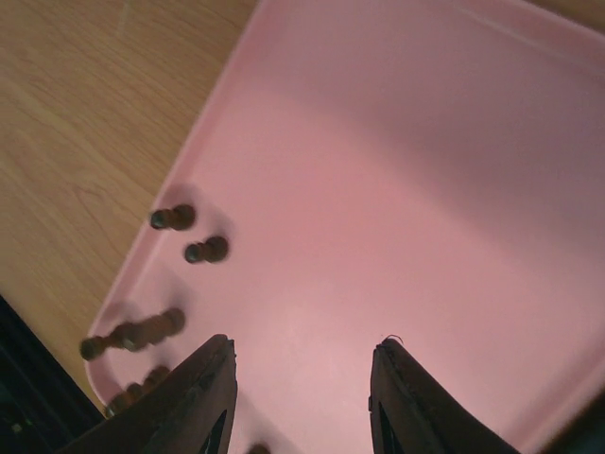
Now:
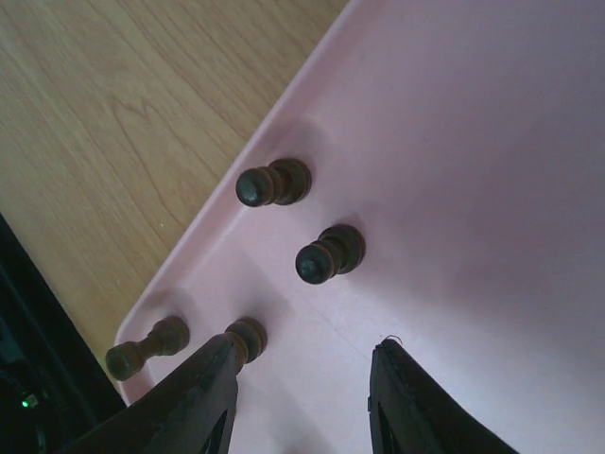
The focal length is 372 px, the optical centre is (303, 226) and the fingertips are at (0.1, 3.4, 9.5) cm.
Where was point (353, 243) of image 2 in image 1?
[217, 241]
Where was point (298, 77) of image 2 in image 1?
[179, 158]
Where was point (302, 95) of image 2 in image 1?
[183, 169]
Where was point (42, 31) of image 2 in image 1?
[26, 152]
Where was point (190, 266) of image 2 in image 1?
[133, 283]
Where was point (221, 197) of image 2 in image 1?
[146, 233]
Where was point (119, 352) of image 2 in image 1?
[89, 340]
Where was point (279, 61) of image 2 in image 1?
[172, 153]
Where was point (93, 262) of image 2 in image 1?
[66, 301]
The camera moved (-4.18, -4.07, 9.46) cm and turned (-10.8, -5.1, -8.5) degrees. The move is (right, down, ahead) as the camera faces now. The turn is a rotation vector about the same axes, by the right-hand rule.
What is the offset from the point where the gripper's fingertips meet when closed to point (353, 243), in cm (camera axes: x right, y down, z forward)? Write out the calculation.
Same point in image 1: (217, 241)
Lens distortion: small
Corrected for the turn = (217, 241) rotated by (10.8, 5.1, 8.5) degrees = (254, 161)
Shift in x = 254 − 353 = -99 px
Pixels from centre = 254 − 303 = -49 px
Depth = (focal length × move right − pixels from centre × move ahead) ÷ shift = (372 × (-4.18) − (-49) × 9.46) ÷ (-99) = (-1554.96 − (-463.54)) ÷ (-99) = -1091.42 ÷ (-99) = 11.0 cm
Right of the camera = (x − centre x) × depth ÷ focal length = (353 − 303) × 11.0 ÷ 372 = 1.5 cm
Down from the camera = (y − centre y) × depth ÷ focal length = (243 − 226) × 11.0 ÷ 372 = 0.5 cm
Offset = (right, down, depth) − fingertips = (1.5, 0.5, 11.0) − (0.1, 3.4, 9.5) = (1.4, -2.9, 1.5) cm
If I closed now, would that point be between the fingertips? no
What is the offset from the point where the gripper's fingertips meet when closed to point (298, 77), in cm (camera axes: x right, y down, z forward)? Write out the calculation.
Same point in image 1: (179, 158)
Lens distortion: small
Corrected for the turn = (179, 158) rotated by (10.8, 5.1, 8.5) degrees = (226, 69)
Shift in x = 226 − 298 = -72 px
Pixels from centre = 226 − 303 = -77 px
Depth = (focal length × move right − pixels from centre × move ahead) ÷ shift = (372 × (-4.18) − (-77) × 9.46) ÷ (-72) = (-1554.96 − (-728.42)) ÷ (-72) = -826.54 ÷ (-72) = 11.5 cm
Right of the camera = (x − centre x) × depth ÷ focal length = (298 − 303) × 11.5 ÷ 372 = -0.2 cm
Down from the camera = (y − centre y) × depth ÷ focal length = (77 − 226) × 11.5 ÷ 372 = -4.6 cm
Offset = (right, down, depth) − fingertips = (-0.2, -4.6, 11.5) − (0.1, 3.4, 9.5) = (-0.3, -8.0, 2.0) cm
If I closed now, would that point be between the fingertips? no
